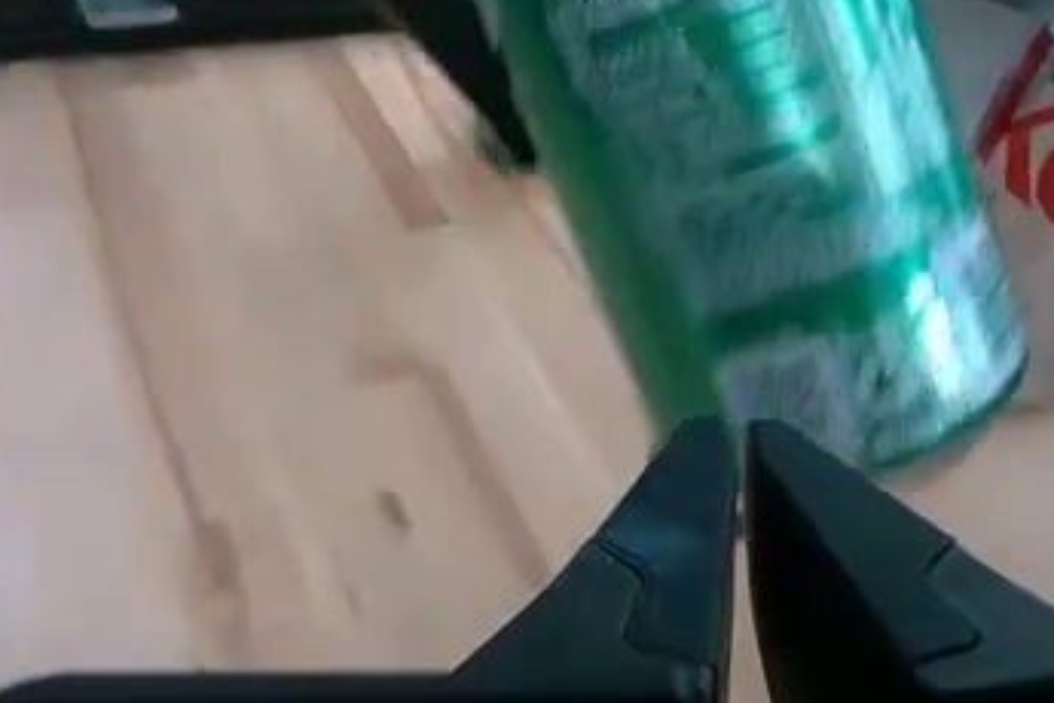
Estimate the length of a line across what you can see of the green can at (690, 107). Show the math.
True span ≈ 5.7 cm
Endpoints: (542, 159), (920, 27)
Span in pixels = sqrt((920 - 542)^2 + (159 - 27)^2) = 400 px
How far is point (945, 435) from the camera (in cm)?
14.8
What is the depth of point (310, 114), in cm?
58.5
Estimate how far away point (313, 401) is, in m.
0.432
